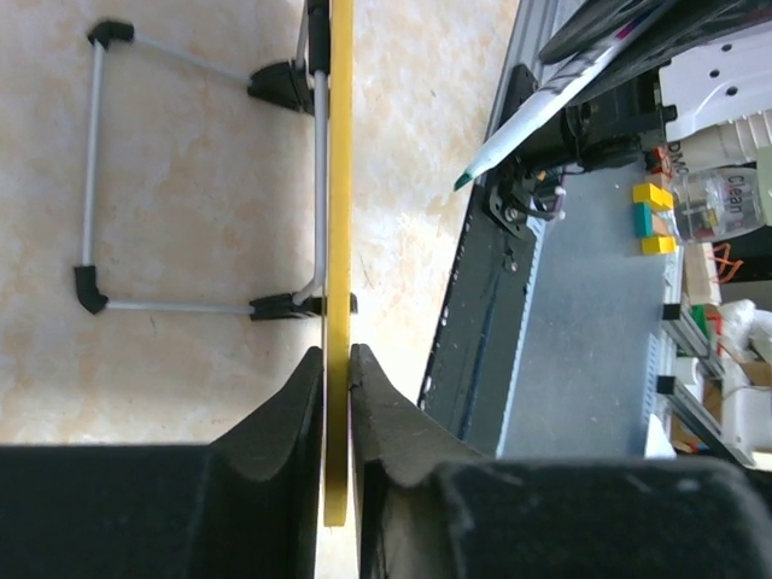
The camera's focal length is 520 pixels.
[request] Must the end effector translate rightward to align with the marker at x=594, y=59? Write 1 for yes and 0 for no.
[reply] 1
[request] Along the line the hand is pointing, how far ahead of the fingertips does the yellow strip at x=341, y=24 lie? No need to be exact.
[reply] approximately 6 cm
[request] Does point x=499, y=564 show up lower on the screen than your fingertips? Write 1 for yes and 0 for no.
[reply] 1
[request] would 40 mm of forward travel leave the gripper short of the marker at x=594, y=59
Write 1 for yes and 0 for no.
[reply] 1
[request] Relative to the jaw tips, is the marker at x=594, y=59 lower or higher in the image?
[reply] higher
